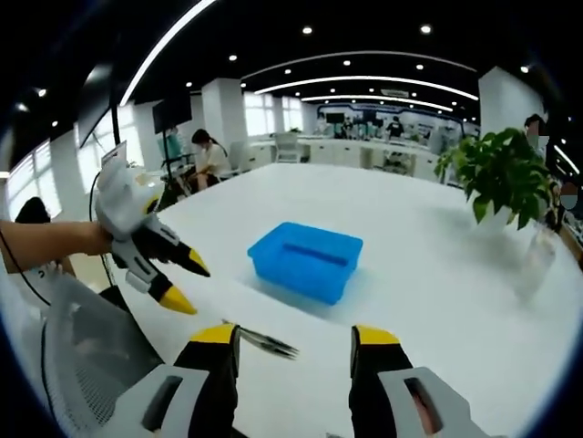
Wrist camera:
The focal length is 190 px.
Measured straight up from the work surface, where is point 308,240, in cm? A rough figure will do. 3
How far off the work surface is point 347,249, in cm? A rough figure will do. 3
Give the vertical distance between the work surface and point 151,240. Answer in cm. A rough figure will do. 14
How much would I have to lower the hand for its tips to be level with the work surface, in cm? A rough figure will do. 12
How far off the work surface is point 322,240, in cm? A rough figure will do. 3
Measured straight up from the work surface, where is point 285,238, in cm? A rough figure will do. 2
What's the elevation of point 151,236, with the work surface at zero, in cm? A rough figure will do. 14
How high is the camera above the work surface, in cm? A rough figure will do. 24
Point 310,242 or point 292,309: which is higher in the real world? point 310,242
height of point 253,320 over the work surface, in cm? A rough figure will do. 0
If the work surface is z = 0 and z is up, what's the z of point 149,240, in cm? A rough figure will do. 14
